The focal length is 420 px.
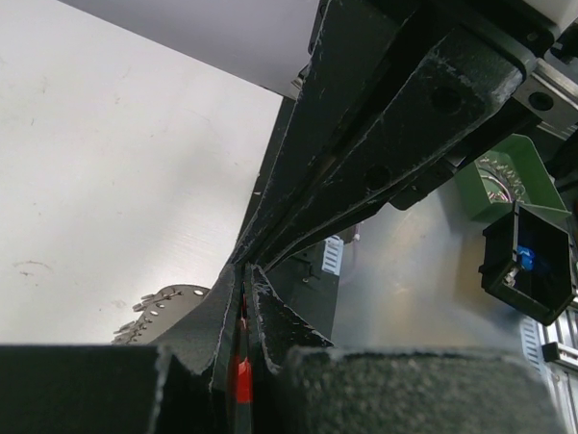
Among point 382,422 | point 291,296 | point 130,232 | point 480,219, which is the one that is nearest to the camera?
point 382,422

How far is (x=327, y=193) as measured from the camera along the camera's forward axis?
14.9 centimetres

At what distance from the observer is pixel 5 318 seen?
44.1 cm

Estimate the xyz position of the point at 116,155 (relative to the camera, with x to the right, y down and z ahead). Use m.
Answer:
(-0.261, -0.093, 0.611)

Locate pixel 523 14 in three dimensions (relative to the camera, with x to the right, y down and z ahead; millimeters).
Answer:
(60, -52, 112)

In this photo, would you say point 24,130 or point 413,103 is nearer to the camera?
point 413,103

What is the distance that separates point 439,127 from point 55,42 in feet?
2.525

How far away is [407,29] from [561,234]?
81.5 centimetres

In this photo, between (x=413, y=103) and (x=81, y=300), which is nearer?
(x=413, y=103)

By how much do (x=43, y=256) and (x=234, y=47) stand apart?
54.3 cm

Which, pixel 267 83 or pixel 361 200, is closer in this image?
pixel 361 200

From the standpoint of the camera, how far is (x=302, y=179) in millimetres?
150

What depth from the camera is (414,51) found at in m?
0.119

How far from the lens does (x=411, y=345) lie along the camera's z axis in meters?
0.631

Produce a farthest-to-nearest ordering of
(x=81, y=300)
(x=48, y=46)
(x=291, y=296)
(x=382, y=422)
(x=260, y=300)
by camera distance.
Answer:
(x=48, y=46)
(x=291, y=296)
(x=81, y=300)
(x=260, y=300)
(x=382, y=422)

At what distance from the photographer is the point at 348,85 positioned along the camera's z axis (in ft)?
0.422

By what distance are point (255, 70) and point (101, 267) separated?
0.527 metres

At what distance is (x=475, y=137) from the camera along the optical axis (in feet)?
0.499

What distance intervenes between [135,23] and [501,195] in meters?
0.818

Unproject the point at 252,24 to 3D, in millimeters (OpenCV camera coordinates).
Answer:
(-70, -360, 780)

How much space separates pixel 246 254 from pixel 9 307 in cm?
42.4

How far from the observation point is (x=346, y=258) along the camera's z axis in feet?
2.204

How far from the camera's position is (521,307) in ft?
2.366
